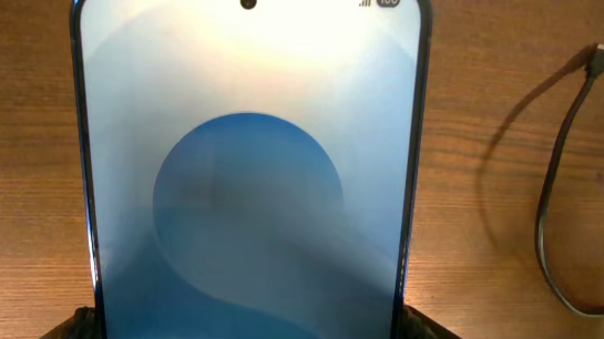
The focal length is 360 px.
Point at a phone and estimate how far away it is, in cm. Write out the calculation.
Location: (252, 98)
Edge pixels: (86, 199), (412, 199)
Size in pixels = 412 − 86 = 326 px
Real size ≈ 7.3 cm
Distance = focal length × real size / size in pixels = 360 × 7.3 / 326 = 8.1 cm
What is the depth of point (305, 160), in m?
0.079
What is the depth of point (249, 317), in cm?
8.4
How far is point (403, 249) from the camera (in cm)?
8.5
